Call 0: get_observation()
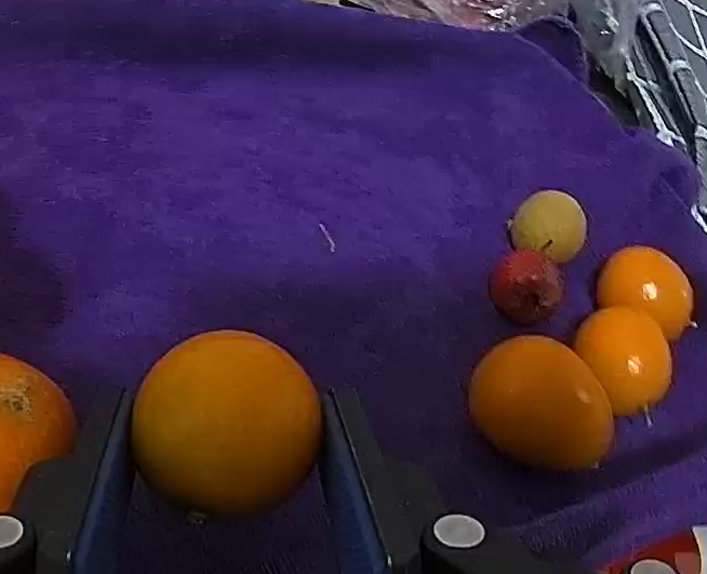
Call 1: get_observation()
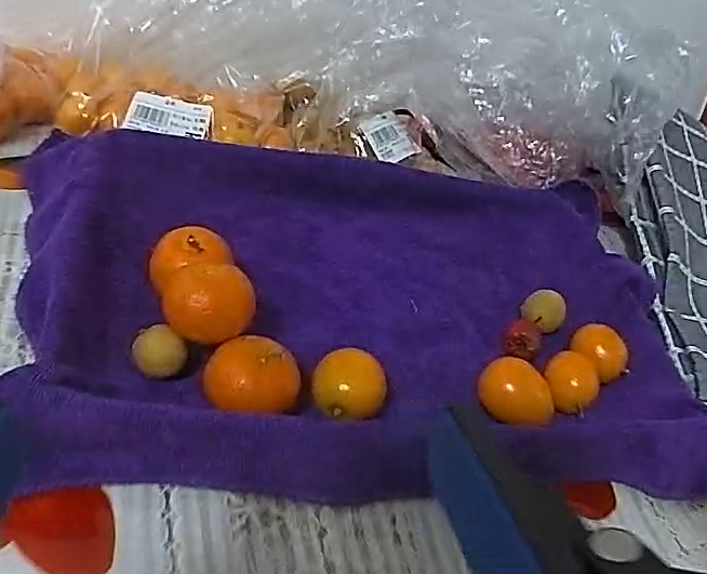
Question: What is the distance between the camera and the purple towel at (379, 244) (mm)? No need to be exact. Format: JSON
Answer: {"result_mm": 419}

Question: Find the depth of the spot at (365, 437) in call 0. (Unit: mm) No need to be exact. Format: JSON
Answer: {"result_mm": 103}

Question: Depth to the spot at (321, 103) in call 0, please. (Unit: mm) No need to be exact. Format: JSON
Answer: {"result_mm": 255}

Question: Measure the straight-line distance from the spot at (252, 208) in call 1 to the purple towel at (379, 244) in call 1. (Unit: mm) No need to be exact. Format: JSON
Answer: {"result_mm": 83}

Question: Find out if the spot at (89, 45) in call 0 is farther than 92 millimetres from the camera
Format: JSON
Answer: {"result": true}

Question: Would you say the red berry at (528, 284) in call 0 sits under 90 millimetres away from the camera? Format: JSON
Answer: {"result": false}

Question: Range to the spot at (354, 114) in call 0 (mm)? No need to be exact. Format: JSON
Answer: {"result_mm": 257}

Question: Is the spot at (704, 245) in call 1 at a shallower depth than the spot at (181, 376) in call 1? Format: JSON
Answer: {"result": false}

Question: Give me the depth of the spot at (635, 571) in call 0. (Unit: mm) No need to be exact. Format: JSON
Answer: {"result_mm": 76}

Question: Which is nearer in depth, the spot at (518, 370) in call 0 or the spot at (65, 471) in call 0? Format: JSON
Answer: {"result": "spot at (65, 471) in call 0"}

